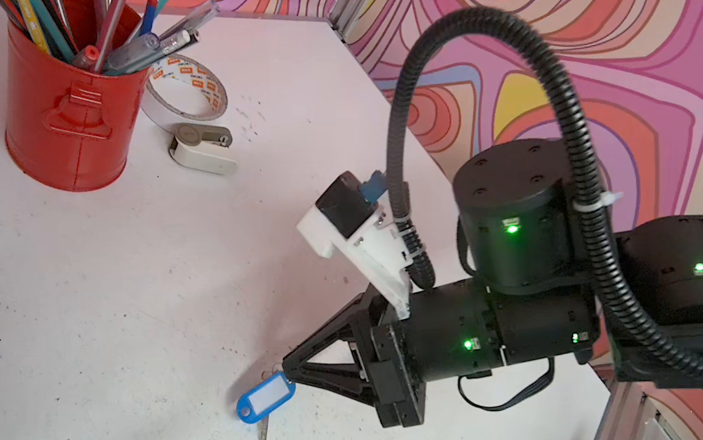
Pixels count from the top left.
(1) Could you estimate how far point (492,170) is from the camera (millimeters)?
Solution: It's 251 mm away.
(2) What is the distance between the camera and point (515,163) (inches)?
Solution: 9.7 in or so.
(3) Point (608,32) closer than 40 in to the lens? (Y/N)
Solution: Y.
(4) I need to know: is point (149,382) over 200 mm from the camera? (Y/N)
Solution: Y.
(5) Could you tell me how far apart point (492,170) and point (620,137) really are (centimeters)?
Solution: Roughly 49.6 cm in a straight line.
